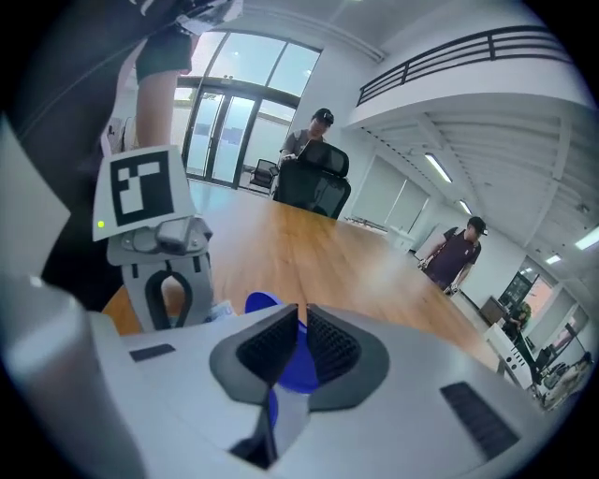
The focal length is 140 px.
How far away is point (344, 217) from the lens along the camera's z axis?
4393 mm

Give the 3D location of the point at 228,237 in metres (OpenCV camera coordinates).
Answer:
(-0.186, 0.004, 0.342)

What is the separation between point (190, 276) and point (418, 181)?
6.34 metres

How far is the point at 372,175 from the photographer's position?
3927 mm

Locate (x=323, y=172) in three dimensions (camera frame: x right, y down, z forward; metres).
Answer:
(0.161, -0.448, 0.943)

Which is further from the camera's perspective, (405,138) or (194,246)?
(405,138)

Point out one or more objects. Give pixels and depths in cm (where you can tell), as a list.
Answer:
- black office chair (314, 193): 98.5 cm
- bystander (318, 127)

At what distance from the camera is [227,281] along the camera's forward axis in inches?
8.88

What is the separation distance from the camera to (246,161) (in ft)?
10.64

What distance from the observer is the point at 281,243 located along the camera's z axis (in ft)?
1.31

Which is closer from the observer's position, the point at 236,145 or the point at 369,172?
the point at 236,145

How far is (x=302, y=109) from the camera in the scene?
2725 millimetres

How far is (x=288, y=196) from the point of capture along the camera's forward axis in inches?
38.17

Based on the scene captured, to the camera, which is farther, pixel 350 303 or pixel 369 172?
pixel 369 172

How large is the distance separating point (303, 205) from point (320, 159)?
340mm

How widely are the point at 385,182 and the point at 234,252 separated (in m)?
5.17

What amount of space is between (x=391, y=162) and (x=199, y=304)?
5240 mm

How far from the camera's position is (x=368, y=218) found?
4.73 m
